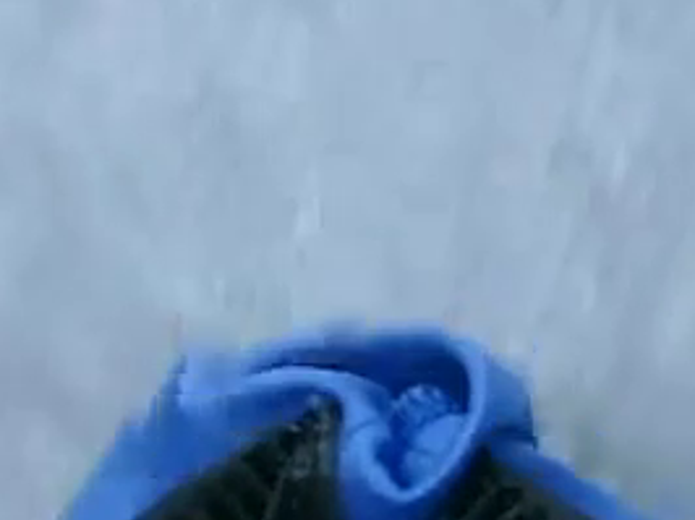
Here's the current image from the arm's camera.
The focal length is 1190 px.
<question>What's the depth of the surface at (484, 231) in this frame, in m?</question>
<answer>~0.270 m</answer>
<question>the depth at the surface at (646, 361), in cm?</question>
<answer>~26.7 cm</answer>
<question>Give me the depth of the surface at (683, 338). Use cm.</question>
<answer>~26.9 cm</answer>
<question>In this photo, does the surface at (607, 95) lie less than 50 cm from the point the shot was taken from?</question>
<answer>yes</answer>
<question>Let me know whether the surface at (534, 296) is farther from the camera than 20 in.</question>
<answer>no</answer>
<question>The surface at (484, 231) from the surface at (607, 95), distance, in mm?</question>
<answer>~48 mm</answer>
